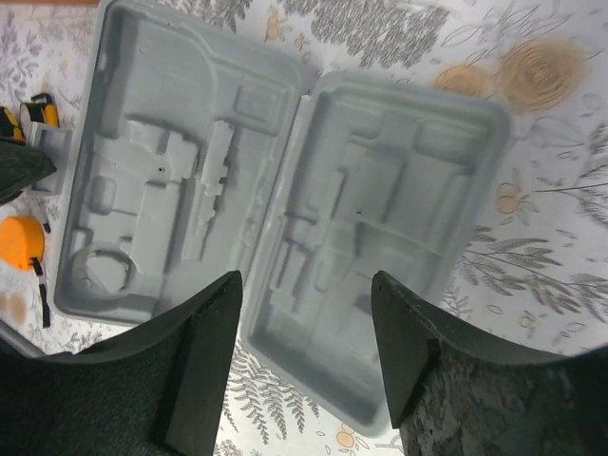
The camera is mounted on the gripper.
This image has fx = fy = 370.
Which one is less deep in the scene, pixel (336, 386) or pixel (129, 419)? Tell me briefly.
Pixel (129, 419) sits closer.
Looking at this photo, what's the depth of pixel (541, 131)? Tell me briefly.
It's roughly 20 cm from the lens.
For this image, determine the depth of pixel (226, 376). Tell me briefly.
Approximately 12 cm.
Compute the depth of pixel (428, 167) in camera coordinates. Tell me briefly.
The camera is 22 cm from pixel (428, 167).
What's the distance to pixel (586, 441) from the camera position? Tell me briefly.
Its depth is about 4 cm.
